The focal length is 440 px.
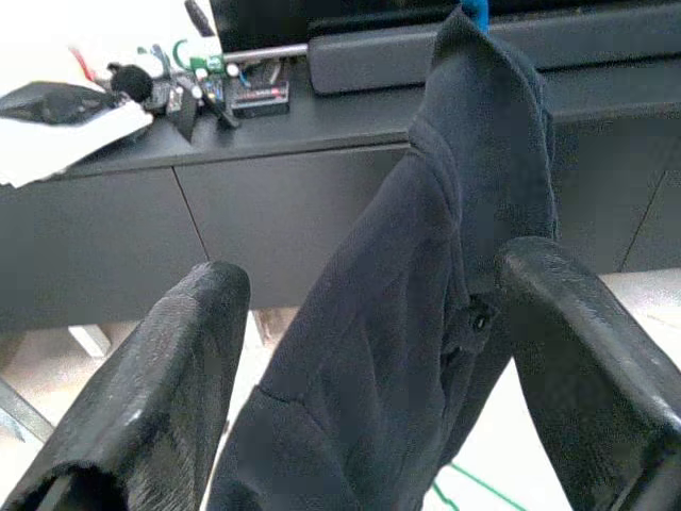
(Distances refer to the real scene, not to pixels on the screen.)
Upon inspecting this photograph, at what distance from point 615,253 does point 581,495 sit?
821 millimetres

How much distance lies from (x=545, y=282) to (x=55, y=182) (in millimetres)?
708

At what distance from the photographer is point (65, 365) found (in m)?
1.034

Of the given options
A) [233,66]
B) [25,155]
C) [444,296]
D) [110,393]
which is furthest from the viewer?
[233,66]

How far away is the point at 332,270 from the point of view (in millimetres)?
143

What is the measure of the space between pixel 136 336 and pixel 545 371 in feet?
0.227

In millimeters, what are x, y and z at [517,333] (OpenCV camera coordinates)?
(35, 16, 87)

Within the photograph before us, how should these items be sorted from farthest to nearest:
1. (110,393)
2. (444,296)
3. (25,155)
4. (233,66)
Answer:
(233,66) → (25,155) → (444,296) → (110,393)

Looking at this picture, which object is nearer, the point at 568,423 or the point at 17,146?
the point at 568,423

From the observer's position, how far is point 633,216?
0.705 meters

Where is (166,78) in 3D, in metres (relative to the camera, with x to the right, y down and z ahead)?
(-0.339, -0.340, 0.836)

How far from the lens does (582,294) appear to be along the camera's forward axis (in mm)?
70

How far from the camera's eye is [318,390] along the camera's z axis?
0.138 meters

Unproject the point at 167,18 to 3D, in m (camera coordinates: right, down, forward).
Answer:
(-0.342, -0.462, 0.848)

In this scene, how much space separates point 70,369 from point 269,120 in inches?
31.87

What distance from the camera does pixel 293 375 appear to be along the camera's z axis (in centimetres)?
13.1

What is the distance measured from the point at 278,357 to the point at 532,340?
0.251 feet

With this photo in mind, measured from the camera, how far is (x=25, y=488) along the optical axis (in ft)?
0.178

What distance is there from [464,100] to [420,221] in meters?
0.051

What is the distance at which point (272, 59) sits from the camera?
2.567 feet

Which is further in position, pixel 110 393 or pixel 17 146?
pixel 17 146

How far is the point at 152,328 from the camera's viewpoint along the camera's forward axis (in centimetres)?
6.8
